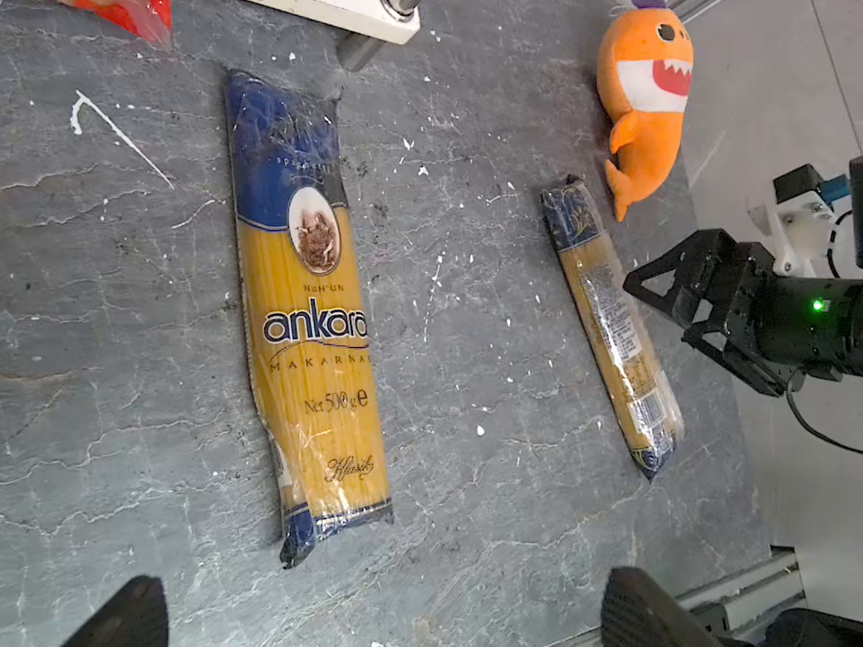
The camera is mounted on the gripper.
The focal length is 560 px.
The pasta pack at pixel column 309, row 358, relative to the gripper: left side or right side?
left
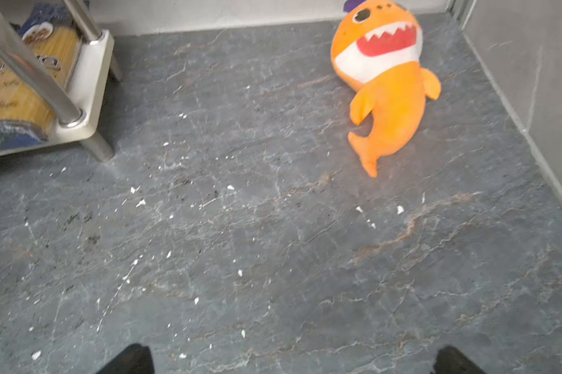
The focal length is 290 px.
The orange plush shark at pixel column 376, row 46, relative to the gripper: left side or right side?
right
